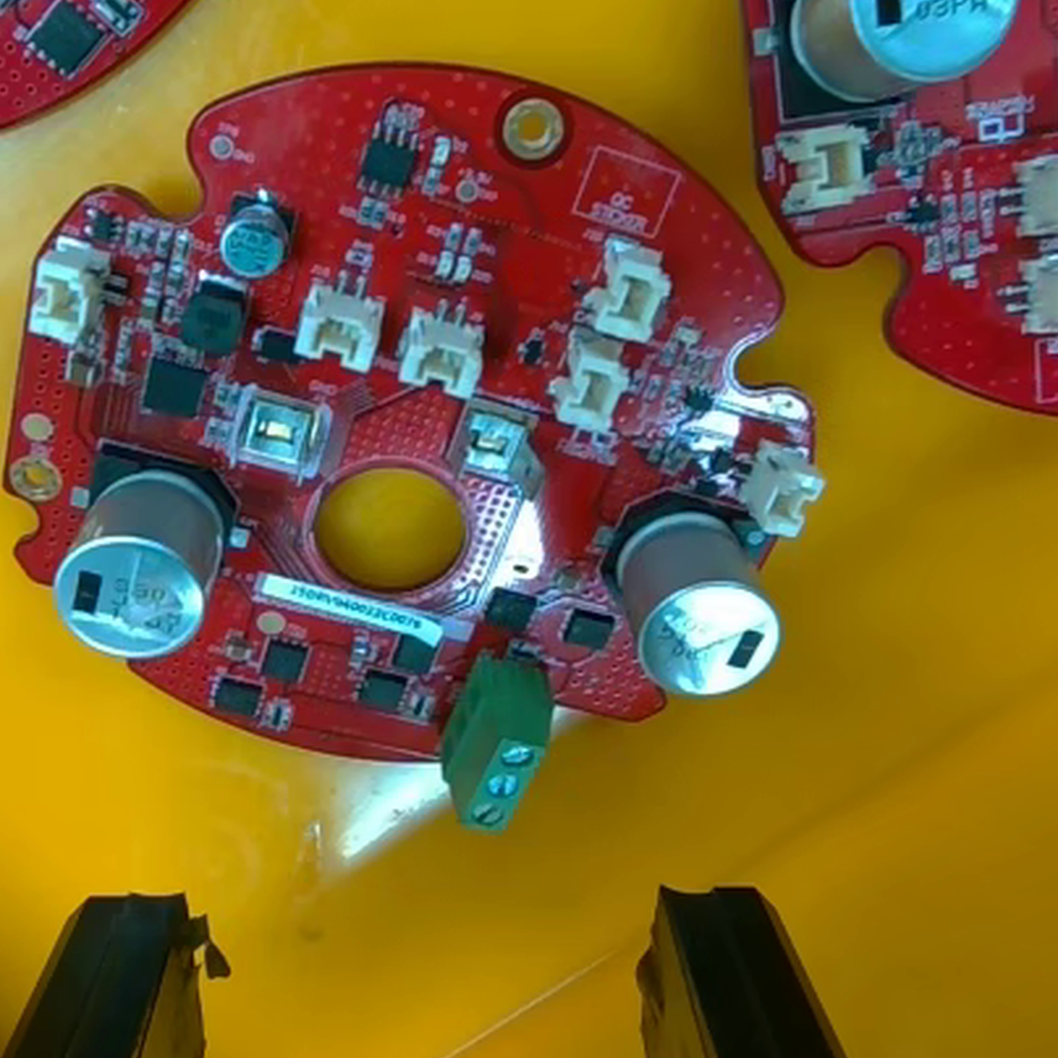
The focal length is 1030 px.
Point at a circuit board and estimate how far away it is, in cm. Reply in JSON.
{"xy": [559, 320], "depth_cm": 11.2}
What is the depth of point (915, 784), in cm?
14.9
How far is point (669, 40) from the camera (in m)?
0.115
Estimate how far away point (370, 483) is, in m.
0.124
